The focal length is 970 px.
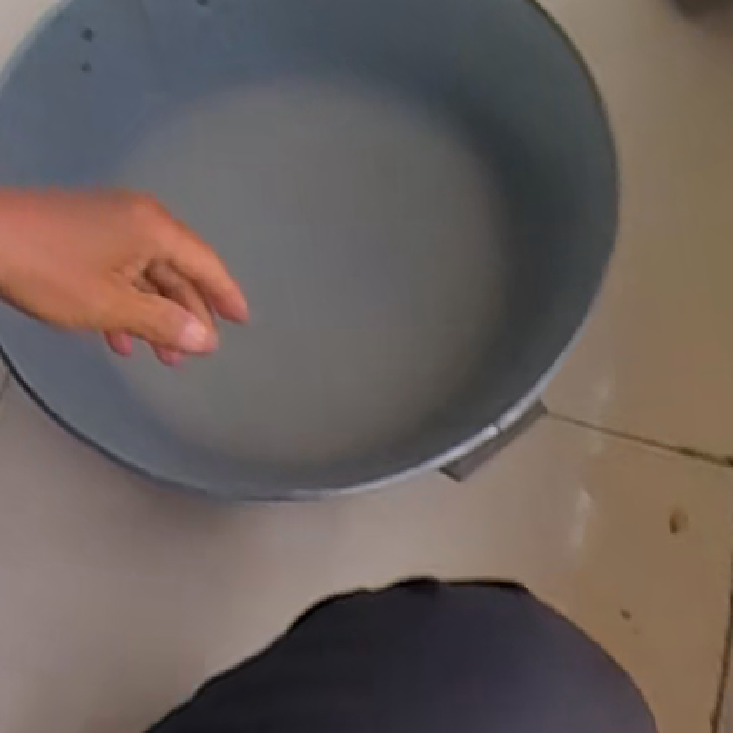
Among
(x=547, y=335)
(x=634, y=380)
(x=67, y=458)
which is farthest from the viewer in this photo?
(x=634, y=380)

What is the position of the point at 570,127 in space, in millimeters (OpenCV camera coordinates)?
(160, -188, 773)

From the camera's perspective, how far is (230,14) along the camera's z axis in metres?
0.833

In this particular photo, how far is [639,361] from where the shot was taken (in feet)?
4.003

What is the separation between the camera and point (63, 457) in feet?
2.535

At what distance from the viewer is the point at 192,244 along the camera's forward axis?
463 mm

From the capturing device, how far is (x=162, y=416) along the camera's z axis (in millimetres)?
763

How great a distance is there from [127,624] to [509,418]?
1.211ft

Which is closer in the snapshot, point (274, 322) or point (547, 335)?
point (547, 335)

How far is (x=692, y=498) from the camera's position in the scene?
80.8cm

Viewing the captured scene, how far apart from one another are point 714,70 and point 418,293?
46.1 cm

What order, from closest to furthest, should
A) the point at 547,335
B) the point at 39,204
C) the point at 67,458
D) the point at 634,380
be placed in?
the point at 39,204
the point at 547,335
the point at 67,458
the point at 634,380

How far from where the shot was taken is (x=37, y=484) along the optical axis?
2.551ft

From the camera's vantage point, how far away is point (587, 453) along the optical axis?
0.831m

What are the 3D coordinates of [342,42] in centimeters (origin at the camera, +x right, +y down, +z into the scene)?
(-2.1, -28.3, 84.3)

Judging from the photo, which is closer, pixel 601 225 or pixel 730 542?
pixel 601 225

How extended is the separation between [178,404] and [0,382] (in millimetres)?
139

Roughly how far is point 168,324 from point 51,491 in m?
0.379

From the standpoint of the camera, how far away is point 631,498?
2.697 ft

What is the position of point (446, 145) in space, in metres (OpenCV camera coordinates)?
(0.069, -0.191, 0.841)

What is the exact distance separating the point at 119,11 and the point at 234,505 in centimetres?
41.3

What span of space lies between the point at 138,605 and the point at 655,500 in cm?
43.6
